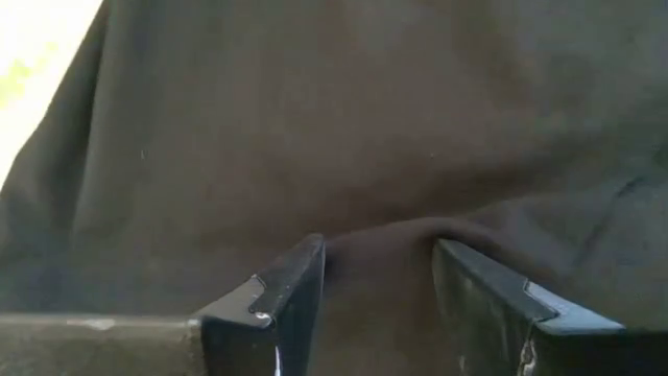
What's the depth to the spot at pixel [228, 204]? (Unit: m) 0.131 m
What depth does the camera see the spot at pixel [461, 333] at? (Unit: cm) 8.2 cm
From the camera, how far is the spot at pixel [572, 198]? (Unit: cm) 10.7 cm
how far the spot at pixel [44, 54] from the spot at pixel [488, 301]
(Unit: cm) 22.7 cm
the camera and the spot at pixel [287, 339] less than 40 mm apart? no
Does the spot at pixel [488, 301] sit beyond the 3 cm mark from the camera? yes
